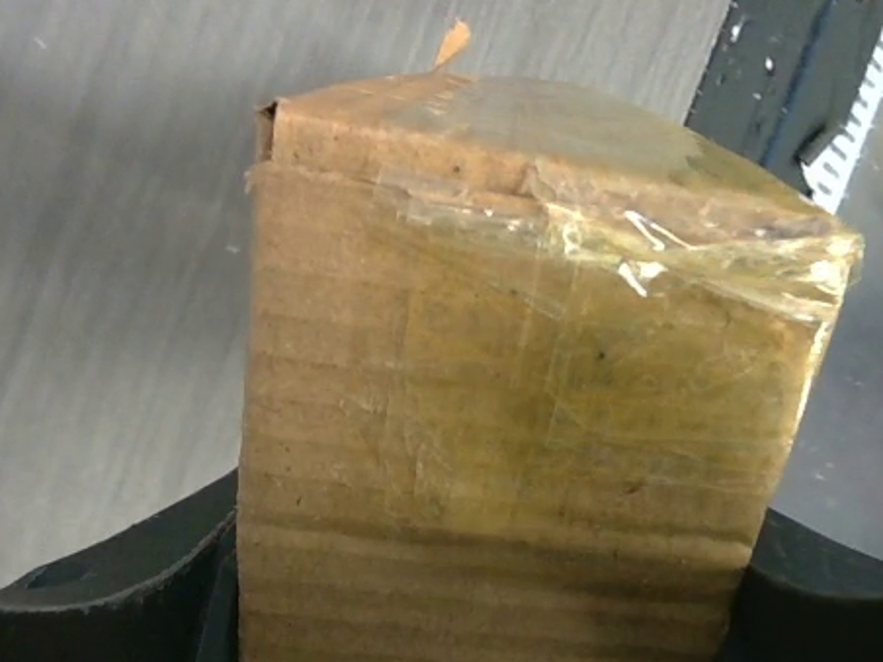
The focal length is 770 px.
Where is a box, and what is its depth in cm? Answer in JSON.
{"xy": [546, 315], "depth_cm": 7.0}
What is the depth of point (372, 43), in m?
0.285
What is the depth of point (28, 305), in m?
0.247
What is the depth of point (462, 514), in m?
0.076
